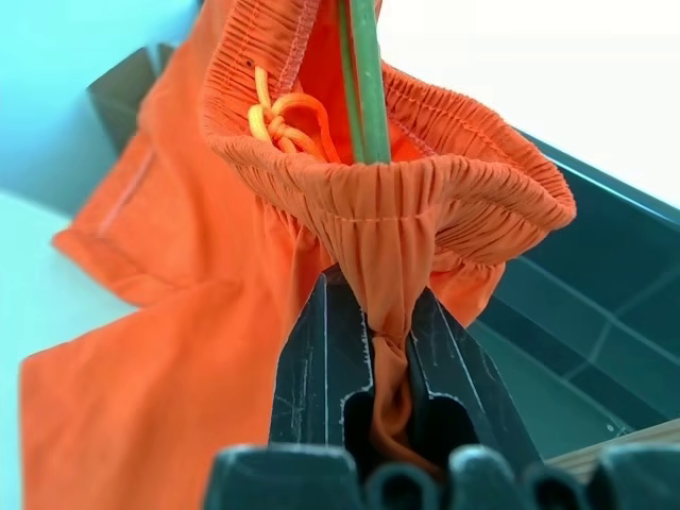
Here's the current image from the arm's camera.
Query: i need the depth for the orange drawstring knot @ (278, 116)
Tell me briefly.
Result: Estimated at 11.4 cm.
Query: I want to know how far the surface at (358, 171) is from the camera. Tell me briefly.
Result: Close to 6.0 cm.
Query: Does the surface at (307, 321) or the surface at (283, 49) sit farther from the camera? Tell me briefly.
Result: Probably the surface at (283, 49).
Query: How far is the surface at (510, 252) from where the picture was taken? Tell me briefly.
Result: Depth: 10.0 cm.
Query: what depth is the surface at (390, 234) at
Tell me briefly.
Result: 6.4 cm, roughly.
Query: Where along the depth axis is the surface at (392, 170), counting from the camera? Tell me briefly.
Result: It's about 6.0 cm away.
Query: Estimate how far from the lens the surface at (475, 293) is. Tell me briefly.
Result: That's 10.8 cm.
